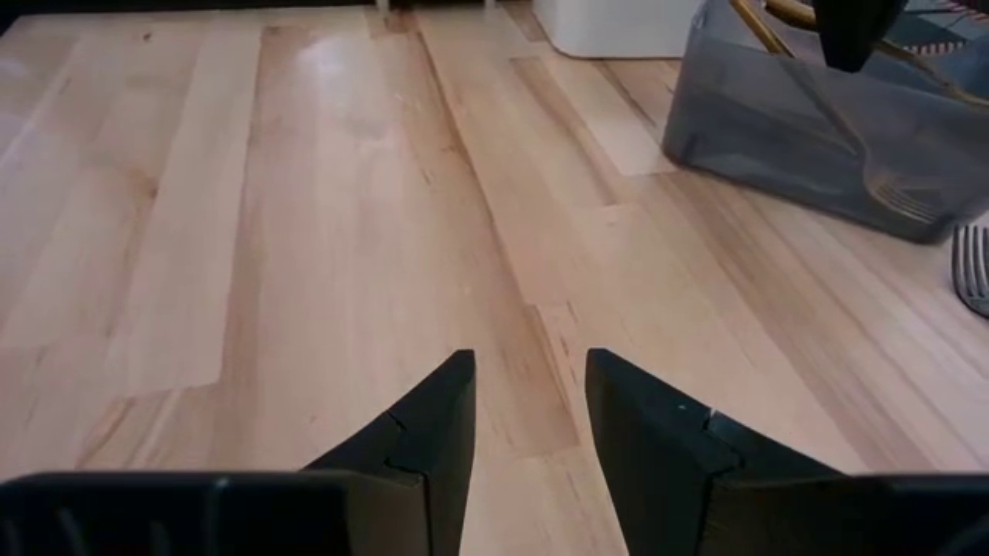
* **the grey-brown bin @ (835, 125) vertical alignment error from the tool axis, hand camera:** 4.0 cm up.
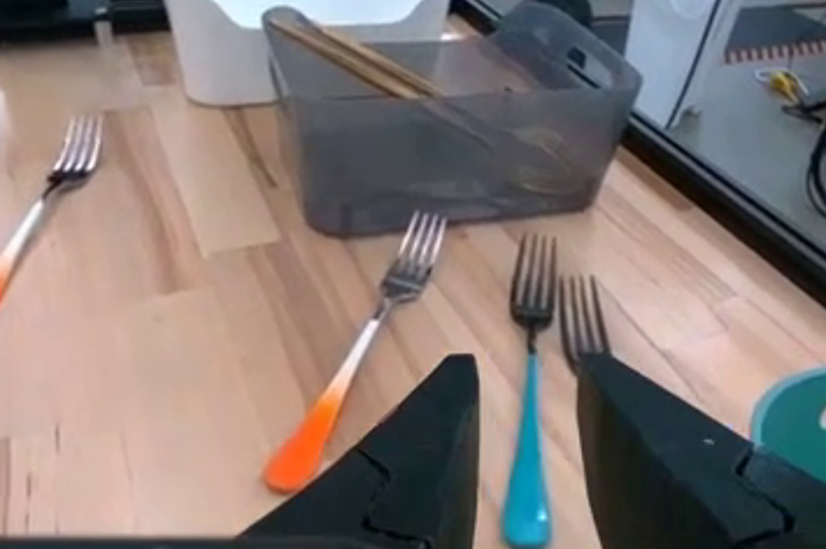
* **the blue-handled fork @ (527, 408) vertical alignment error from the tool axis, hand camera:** 11.9 cm down.
